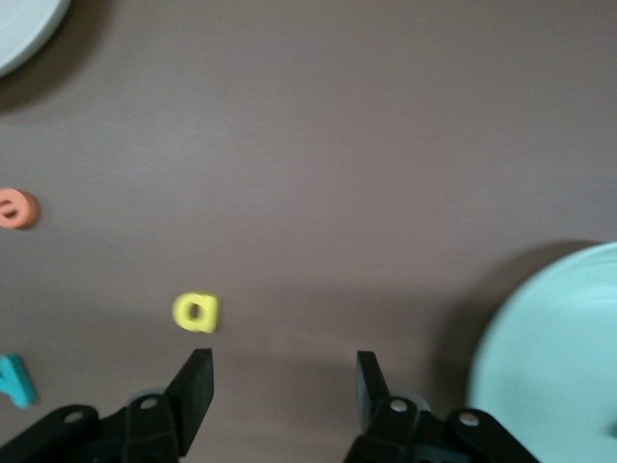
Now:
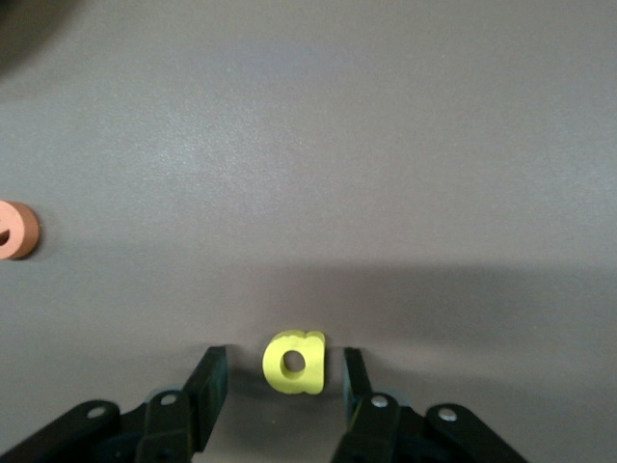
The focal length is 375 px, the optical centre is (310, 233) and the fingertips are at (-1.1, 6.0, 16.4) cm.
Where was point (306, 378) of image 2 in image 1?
[203, 322]
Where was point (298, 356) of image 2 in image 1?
[199, 308]
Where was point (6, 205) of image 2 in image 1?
[17, 193]
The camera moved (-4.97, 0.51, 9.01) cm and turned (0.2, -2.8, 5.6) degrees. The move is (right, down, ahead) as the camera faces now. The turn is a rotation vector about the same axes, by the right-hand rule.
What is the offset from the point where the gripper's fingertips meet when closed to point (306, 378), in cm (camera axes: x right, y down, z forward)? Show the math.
Match in image 1: (203, 322)
Lens distortion: small
With the camera's turn undone = (203, 322) rotated by (-0.2, 2.8, -5.6) degrees = (232, 331)
Parallax in x = 232 - 306 = -74 px
Pixels from centre = 232 - 310 = -78 px
Depth = (focal length × move right - pixels from centre × move ahead) / parallax = (375 × (-4.97) - (-78) × 9.01) / (-74) = (-1863.75 - (-702.78)) / (-74) = -1160.97 / (-74) = 15.7 cm
Right of the camera = (x - centre x) × depth / focal length = (306 - 310) × 15.7 / 375 = -0.2 cm
Down from the camera = (y - centre y) × depth / focal length = (378 - 233) × 15.7 / 375 = 6.1 cm
Offset = (right, down, depth) - fingertips = (-0.2, 6.1, 15.7) - (-1.1, 6.0, 16.4) = (0.9, 0.1, -0.7) cm
If I closed now, would that point be between the fingertips? yes
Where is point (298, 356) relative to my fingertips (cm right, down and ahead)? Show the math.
Match in image 1: (199, 308)
Lens distortion: small
With the camera's turn undone = (199, 308) rotated by (-0.2, 2.8, -5.6) degrees = (226, 318)
Parallax in x = 226 - 298 = -72 px
Pixels from centre = 226 - 310 = -84 px
Depth = (focal length × move right - pixels from centre × move ahead) / parallax = (375 × (-4.97) - (-84) × 9.01) / (-72) = (-1863.75 - (-756.84)) / (-72) = -1106.91 / (-72) = 15.4 cm
Right of the camera = (x - centre x) × depth / focal length = (298 - 310) × 15.4 / 375 = -0.5 cm
Down from the camera = (y - centre y) × depth / focal length = (356 - 233) × 15.4 / 375 = 5.1 cm
Offset = (right, down, depth) - fingertips = (-0.5, 5.1, 15.4) - (-1.1, 6.0, 16.4) = (0.6, -0.9, -1.0) cm
If I closed now, would that point be between the fingertips? maybe
